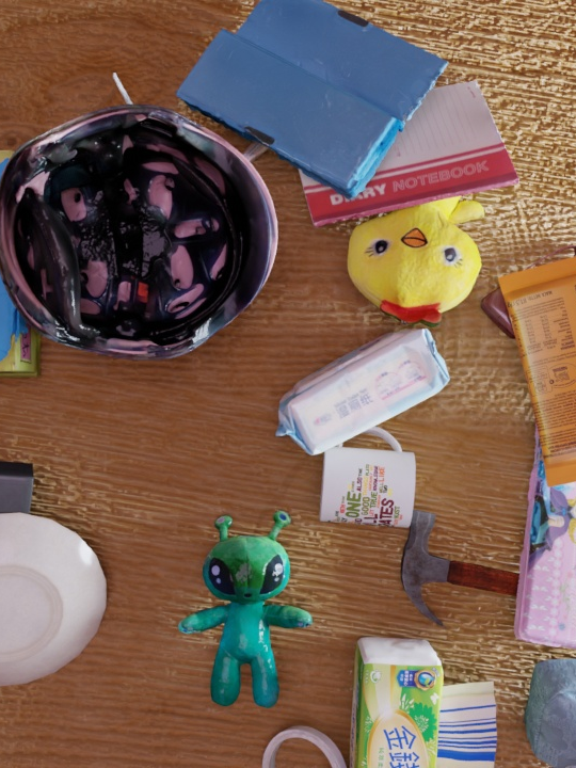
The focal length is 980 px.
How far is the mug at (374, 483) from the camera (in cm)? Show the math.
Edge pixels: (373, 427), (372, 525)
True size ≈ 9.9 cm
Size in pixels = √((373 - 372)² + (525 - 427)²) = 98 px
Depth = focal length × true size / size in pixels = 980 × 9.9 / 98 = 99.0 cm
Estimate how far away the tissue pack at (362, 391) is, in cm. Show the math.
Edge pixels: (276, 434), (437, 350)
True size ≈ 18.0 cm
Size in pixels = √((437 - 276)² + (434 - 350)²) = 182 px
Depth = focal length × true size / size in pixels = 980 × 18.0 / 182 = 96.9 cm
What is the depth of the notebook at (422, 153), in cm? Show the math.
Edge pixels: (298, 175), (498, 132)
True size ≈ 20.8 cm
Size in pixels = √((498 - 298)² + (175 - 132)²) = 205 px
Depth = focal length × true size / size in pixels = 980 × 20.8 / 205 = 99.4 cm
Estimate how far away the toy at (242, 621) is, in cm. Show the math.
Edge pixels: (284, 512), (216, 703)
True size ≈ 20.3 cm
Size in pixels = √((284 - 216)² + (703 - 512)²) = 203 px
Depth = focal length × true size / size in pixels = 980 × 20.3 / 203 = 98.0 cm
